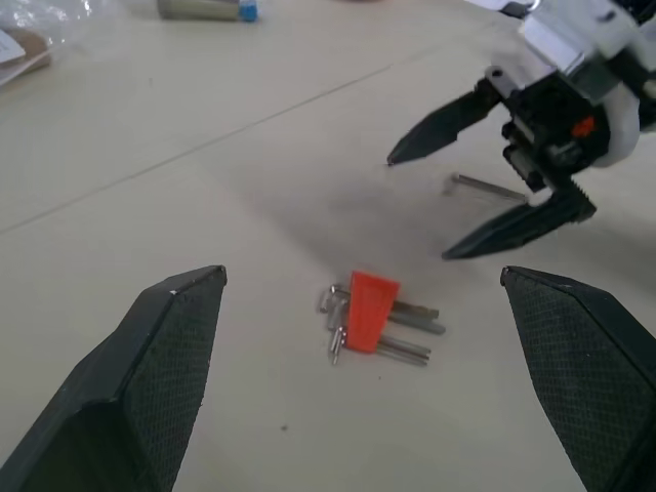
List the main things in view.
Metal rods, red-orange piece, black and white robot gripper, plastic bag, cylinder with a blue end, pale tabletop, dark gripper fingers
The point at x=507, y=292 to the point at x=486, y=186, how far?
24.3 cm
I'd like the distance from the camera to the point at x=486, y=186.
32.2 cm
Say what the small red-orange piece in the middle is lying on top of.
It is lying on top of a small bunch of grey metal rods or pins.
Any idea how far the point at x=485, y=234 is from the point at x=382, y=310?
6.9 cm
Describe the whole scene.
Two dark gripper fingers frame a pale tabletop with a small bunch of metal rods under a red-orange piece. Another robot gripper, black and white with pointed fingers, reaches in from the upper right near a single metal rod. A clear plastic bag and a cylindrical object with a blue end sit at the far upper left.
